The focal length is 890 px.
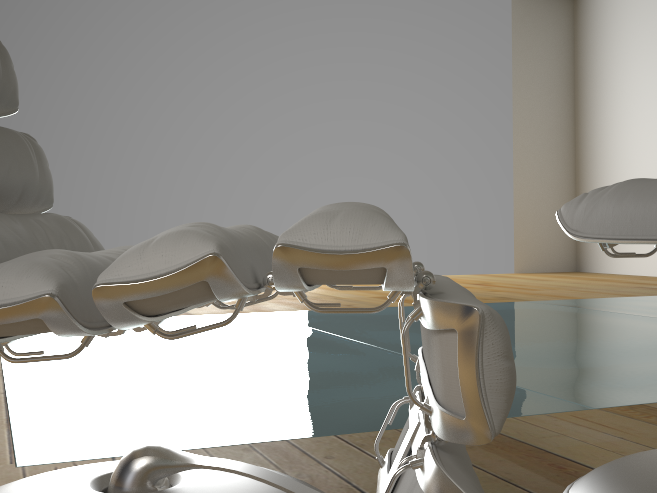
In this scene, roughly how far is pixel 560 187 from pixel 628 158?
2.45 feet

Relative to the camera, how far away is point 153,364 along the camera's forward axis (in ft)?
8.18

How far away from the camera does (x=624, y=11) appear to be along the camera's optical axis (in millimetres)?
7188

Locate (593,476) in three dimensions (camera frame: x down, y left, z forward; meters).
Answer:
(0.31, -0.36, 1.22)

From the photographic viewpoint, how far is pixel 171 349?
2810 mm

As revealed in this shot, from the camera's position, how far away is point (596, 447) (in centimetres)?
150

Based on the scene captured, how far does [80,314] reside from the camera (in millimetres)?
855

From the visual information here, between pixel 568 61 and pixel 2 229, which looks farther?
pixel 568 61

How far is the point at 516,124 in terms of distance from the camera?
7611 mm

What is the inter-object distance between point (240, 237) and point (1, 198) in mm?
394

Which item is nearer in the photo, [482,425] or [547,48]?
[482,425]

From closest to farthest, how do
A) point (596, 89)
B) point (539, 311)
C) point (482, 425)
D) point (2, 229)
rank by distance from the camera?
point (482, 425) < point (2, 229) < point (539, 311) < point (596, 89)

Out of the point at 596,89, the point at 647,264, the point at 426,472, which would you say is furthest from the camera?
the point at 596,89

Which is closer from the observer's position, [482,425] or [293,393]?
[482,425]

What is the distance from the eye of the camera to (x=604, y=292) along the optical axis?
5.20m

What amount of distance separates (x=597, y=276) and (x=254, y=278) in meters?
6.49

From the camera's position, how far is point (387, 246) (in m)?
0.78

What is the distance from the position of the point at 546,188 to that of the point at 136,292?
7.25 m

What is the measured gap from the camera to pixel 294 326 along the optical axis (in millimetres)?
3459

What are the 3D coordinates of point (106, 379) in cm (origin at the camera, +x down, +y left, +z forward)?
(33, 55, 225)

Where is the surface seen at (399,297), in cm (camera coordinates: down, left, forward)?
(28, -40, 494)

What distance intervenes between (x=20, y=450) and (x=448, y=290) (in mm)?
894

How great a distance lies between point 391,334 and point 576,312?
3.87ft
